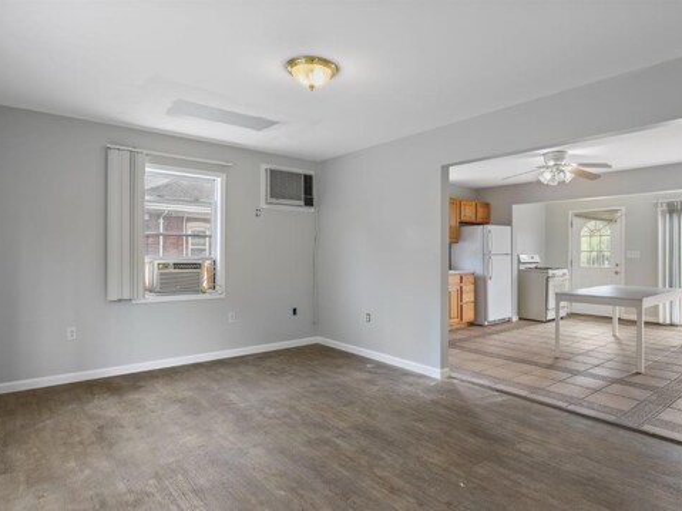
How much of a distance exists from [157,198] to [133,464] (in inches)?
112

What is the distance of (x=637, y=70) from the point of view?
269 centimetres

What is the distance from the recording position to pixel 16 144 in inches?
156

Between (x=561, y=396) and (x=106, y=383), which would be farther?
(x=106, y=383)

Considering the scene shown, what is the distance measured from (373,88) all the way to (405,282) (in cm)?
204

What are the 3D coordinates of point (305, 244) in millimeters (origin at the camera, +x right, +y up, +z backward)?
(-440, 147, -5660)

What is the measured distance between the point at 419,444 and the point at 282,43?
258cm

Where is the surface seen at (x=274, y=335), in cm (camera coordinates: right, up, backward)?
(-80, -97, -540)

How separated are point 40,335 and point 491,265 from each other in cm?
586

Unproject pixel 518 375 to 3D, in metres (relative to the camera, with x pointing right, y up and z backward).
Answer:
(1.73, -1.16, -4.07)

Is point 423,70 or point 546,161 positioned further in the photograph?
point 546,161

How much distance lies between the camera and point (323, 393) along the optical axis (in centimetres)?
375

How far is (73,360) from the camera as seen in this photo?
4.19 metres

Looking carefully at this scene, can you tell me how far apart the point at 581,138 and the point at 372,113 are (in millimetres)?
1694

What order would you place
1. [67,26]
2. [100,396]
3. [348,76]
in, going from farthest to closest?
[100,396]
[348,76]
[67,26]

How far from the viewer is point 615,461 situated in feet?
7.79

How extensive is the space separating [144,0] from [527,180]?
6.03 metres

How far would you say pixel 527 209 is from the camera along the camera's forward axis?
7.84 meters

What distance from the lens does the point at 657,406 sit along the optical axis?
315cm

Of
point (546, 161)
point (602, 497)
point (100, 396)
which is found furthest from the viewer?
point (546, 161)

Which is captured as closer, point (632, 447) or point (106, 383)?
point (632, 447)

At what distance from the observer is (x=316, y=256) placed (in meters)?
5.73

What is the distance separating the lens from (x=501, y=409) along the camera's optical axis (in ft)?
10.7
